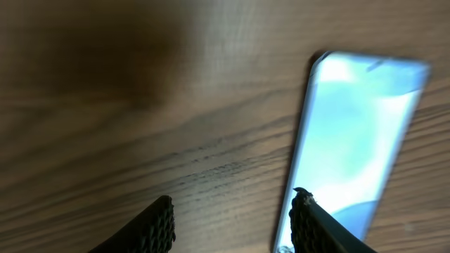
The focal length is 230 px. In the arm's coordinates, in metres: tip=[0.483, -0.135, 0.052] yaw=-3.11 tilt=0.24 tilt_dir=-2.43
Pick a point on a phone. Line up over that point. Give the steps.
Phone: at (364, 88)
Spot straight below the gripper: (208, 154)
Error right in the image ~ 0.096 m
Error up in the image ~ 0.042 m
Image right, in the arm's axes = (cos(yaw), sin(yaw)) = (cos(-3.11), sin(-3.11)) = (-1.000, -0.032)
Image up, in the arm's axes = (-sin(yaw), cos(yaw)) = (0.032, -1.000)
Move = error right * image right + error up * image up = 0.096 * (-1.000, -0.032) + 0.042 * (0.032, -1.000) = (-0.095, -0.045) m
Target = tip + move = (0.483, -0.135) + (-0.095, -0.045) = (0.388, -0.180) m
Distance to move = sqrt((-0.095)**2 + (-0.045)**2) = 0.105 m
Lined up before moving (within 0.02 m)? 0.105 >= 0.02, so no
